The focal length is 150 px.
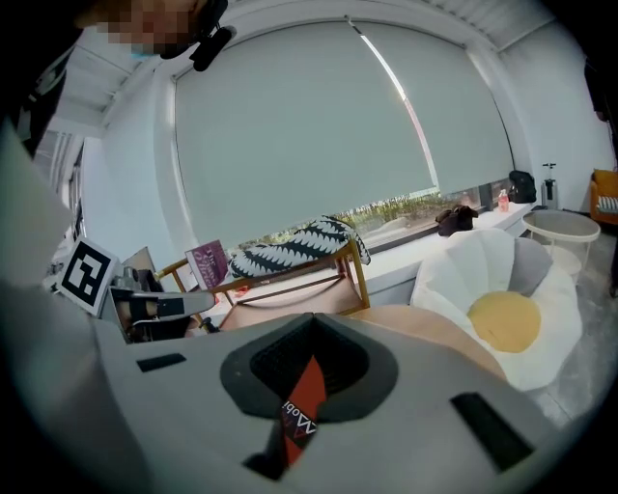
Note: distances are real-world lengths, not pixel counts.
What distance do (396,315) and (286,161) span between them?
911 mm

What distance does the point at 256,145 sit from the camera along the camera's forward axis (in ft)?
2.52

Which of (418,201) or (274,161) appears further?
(418,201)

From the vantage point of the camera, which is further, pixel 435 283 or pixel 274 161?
pixel 274 161

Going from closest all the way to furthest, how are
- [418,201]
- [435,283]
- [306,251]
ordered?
1. [306,251]
2. [435,283]
3. [418,201]

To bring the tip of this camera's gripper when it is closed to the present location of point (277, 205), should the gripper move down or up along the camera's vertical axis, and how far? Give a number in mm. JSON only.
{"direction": "up", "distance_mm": 269}

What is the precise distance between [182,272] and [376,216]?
55.80 inches

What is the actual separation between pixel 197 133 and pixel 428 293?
168.0cm

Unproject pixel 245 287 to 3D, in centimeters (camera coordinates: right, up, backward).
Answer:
(-53.4, -35.2, -103.3)

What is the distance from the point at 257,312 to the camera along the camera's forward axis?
638mm

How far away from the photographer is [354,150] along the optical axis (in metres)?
0.78

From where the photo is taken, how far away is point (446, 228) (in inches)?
31.75

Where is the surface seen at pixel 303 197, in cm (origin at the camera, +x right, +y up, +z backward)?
(-6.7, 26.4, -83.9)

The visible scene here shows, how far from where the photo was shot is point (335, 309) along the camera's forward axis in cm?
50.5

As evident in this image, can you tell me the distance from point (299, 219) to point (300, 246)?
0.52 meters

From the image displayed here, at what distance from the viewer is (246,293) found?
38.83 inches

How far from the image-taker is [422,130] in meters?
0.72

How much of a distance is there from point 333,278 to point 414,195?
938mm

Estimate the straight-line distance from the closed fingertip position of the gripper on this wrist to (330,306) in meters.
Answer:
0.48

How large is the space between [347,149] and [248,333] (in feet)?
3.14

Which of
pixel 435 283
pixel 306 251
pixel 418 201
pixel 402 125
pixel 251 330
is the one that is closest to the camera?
pixel 251 330

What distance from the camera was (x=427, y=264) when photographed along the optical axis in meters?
0.61

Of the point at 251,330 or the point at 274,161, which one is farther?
the point at 274,161

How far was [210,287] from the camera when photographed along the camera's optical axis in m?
0.46

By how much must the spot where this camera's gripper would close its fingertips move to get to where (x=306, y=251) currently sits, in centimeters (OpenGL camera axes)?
(-1.4, 2.8, -26.6)

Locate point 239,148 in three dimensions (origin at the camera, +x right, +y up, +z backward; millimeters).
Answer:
(-477, 596, -769)

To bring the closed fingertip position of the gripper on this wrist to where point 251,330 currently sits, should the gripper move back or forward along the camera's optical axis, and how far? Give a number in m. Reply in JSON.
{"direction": "back", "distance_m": 0.033}
